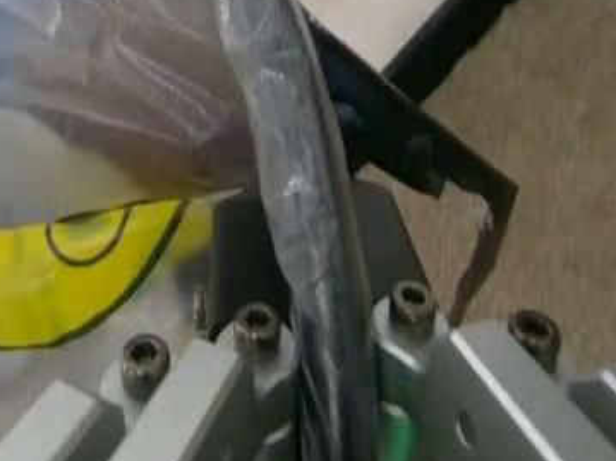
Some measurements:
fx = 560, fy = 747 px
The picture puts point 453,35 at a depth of 19.8 in.
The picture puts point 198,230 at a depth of 4.9 in.
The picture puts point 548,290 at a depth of 16.1 in.
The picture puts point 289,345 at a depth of 3.6 in.
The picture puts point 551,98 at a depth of 18.0 in.
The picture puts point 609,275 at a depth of 15.3 in.
